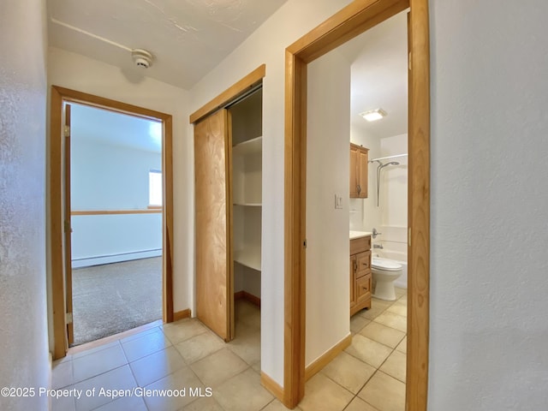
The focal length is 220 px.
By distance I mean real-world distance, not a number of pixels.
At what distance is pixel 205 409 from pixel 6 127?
161 centimetres

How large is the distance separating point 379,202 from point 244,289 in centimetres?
281

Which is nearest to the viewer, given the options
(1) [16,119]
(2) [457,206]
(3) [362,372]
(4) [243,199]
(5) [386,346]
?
(1) [16,119]

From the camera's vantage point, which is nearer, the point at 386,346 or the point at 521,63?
the point at 521,63

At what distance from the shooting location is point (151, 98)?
7.26ft

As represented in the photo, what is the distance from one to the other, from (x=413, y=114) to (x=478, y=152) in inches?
9.6

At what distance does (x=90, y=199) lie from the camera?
461 centimetres

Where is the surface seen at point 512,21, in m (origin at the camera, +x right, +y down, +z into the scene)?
(0.71, -0.55, 0.67)

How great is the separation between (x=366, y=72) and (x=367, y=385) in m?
2.53

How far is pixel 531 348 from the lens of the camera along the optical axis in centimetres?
65

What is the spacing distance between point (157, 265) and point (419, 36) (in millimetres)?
5231

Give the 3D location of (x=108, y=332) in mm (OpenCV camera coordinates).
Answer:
(-1571, 1205, 2129)

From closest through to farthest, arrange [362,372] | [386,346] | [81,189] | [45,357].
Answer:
[45,357], [362,372], [386,346], [81,189]

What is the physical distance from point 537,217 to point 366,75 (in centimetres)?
198

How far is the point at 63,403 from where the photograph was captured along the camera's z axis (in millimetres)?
1348

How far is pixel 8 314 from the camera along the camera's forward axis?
496 millimetres

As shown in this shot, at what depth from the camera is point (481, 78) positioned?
0.72 meters

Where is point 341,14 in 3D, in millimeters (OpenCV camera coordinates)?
(320, -907, 1069)

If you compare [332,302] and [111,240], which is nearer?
[332,302]

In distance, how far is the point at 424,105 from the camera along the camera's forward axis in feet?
2.65

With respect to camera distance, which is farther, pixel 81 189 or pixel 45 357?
pixel 81 189

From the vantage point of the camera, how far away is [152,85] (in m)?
2.22

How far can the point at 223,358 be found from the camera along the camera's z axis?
176 centimetres
